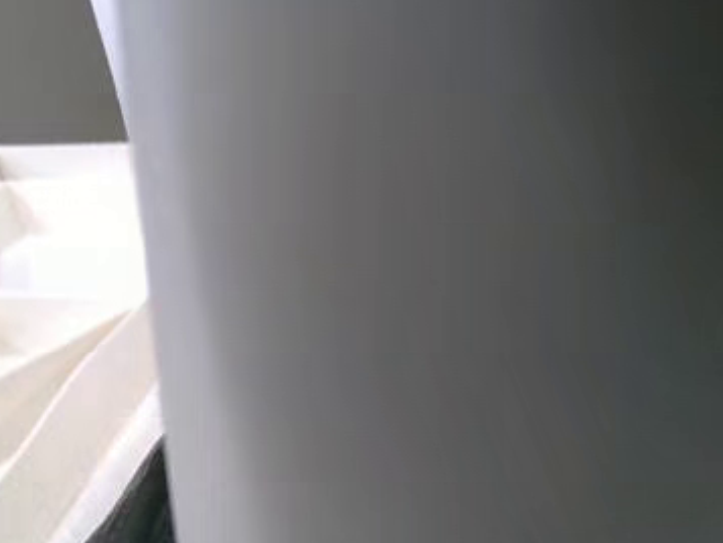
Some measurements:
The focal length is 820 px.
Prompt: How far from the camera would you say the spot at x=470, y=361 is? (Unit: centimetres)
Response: ~5.1 cm.

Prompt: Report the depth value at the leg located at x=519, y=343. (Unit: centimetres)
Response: ~5.0 cm.

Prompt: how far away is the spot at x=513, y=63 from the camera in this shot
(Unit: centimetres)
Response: ~4.6 cm.

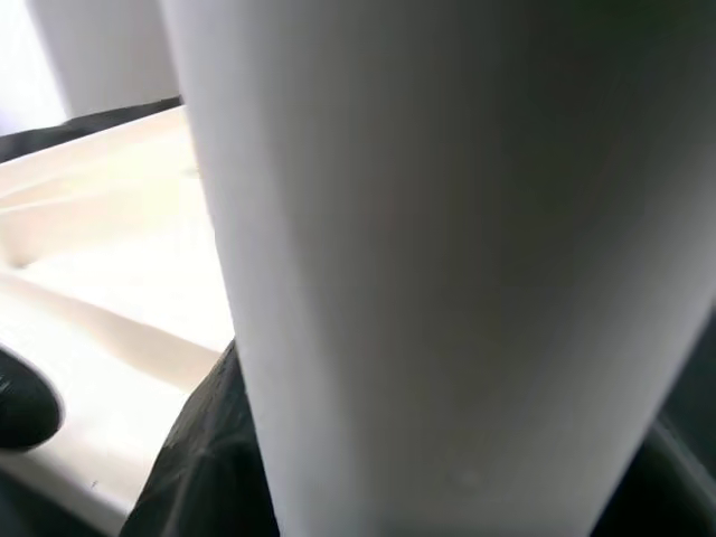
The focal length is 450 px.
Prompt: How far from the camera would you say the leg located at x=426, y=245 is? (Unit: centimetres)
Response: ~5.4 cm.

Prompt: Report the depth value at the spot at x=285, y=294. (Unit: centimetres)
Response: ~6.5 cm.

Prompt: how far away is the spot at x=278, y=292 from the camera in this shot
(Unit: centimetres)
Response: ~6.6 cm.

